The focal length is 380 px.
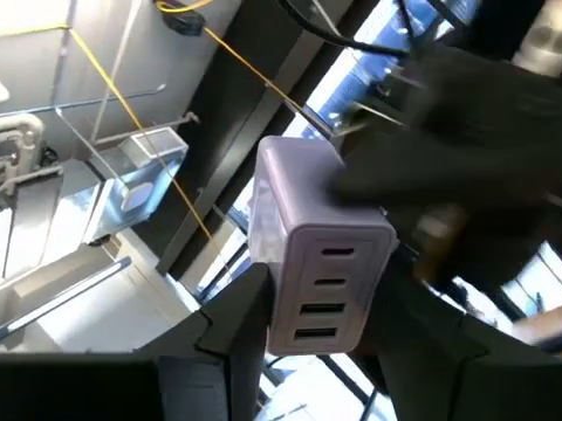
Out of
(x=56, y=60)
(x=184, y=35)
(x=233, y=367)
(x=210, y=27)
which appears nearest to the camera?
(x=233, y=367)

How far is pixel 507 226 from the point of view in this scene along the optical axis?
145mm

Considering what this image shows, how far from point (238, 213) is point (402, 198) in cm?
404.1

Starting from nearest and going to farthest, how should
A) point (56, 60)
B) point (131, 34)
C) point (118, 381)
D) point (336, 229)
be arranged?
point (118, 381)
point (336, 229)
point (56, 60)
point (131, 34)

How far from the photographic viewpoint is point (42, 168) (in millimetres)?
2858

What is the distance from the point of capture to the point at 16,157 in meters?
2.639

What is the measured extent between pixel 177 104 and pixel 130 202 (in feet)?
3.620

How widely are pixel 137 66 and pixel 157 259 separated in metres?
2.691

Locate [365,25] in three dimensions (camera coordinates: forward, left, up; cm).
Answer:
(274.1, -61.3, 134.2)

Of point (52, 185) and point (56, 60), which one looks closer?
point (56, 60)

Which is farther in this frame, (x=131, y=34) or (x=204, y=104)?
(x=204, y=104)

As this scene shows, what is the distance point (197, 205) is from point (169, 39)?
5.924 ft

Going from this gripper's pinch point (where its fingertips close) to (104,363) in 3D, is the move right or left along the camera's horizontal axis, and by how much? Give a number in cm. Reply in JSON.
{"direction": "left", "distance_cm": 2.7}

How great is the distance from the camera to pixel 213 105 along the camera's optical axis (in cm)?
362.1

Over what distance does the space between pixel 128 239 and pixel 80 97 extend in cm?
245.9

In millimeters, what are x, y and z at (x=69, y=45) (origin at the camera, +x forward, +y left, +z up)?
(2441, 1366, 1070)

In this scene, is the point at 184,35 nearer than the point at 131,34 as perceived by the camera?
No

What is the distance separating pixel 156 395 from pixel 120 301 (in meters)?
5.014

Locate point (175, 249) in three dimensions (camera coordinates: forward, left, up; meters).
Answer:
(4.636, 1.298, -0.482)

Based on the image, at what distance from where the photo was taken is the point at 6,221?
2921mm

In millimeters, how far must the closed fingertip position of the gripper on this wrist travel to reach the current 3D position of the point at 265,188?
31

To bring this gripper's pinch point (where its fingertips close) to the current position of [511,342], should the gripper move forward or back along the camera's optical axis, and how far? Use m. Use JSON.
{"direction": "back", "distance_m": 0.047}

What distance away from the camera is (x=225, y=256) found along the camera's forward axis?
4434 mm

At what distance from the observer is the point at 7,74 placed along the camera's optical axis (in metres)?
2.308

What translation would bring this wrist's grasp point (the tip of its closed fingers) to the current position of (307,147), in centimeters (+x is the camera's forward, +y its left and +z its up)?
(1.1, 0.2, 4.0)

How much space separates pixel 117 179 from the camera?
11.247 feet

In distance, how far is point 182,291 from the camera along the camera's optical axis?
195.34 inches
